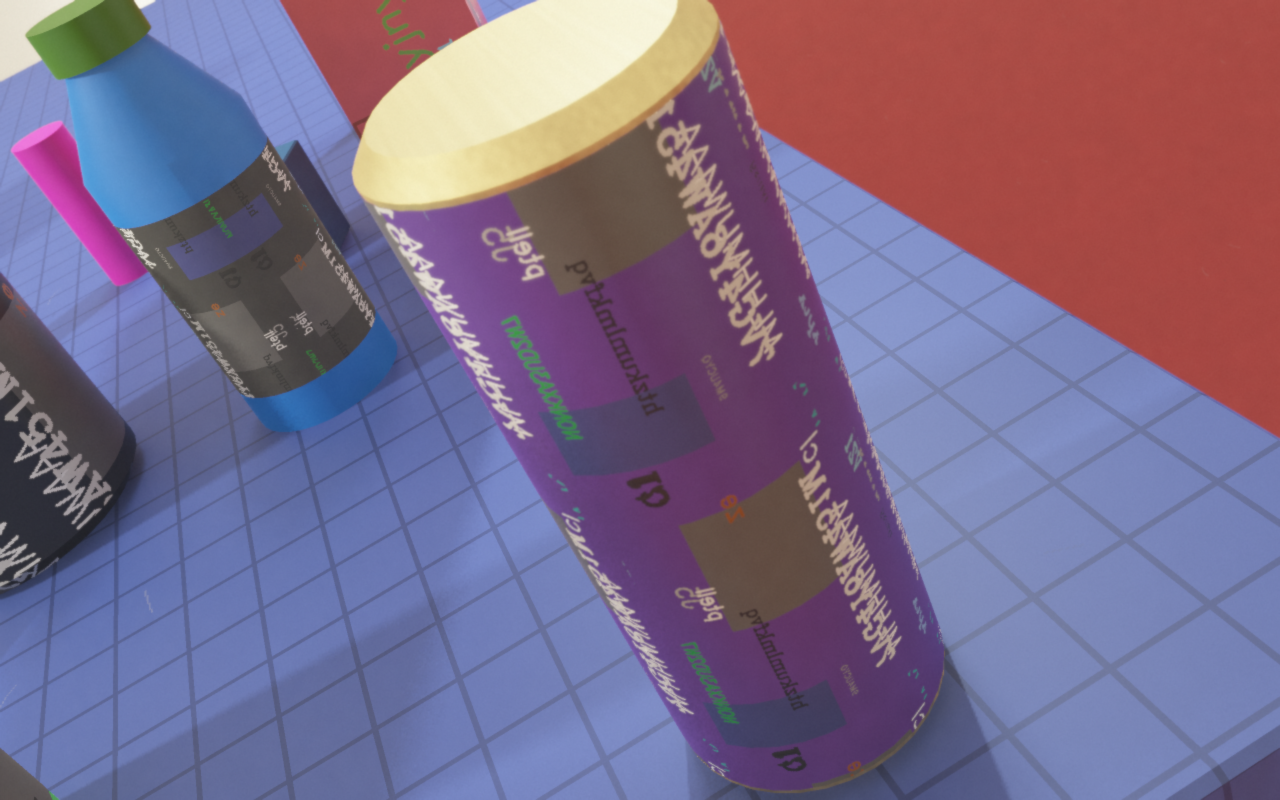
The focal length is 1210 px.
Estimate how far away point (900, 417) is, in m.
0.28
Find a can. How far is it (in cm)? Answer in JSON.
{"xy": [664, 373], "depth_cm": 15.7}
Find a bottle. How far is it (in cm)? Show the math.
Location: (215, 217)
Opposite edges: (135, 254), (280, 157)
Size in pixels = √((280 − 135)² + (254 − 157)²) = 174 px
Actual size ≈ 5.1 cm
Distance = focal length × actual size ÷ size in pixels = 1210 × 5.1 ÷ 174 = 35.5 cm
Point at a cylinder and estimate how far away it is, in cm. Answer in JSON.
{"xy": [74, 201], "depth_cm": 53.0}
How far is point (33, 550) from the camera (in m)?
0.37
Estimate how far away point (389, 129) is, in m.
0.16
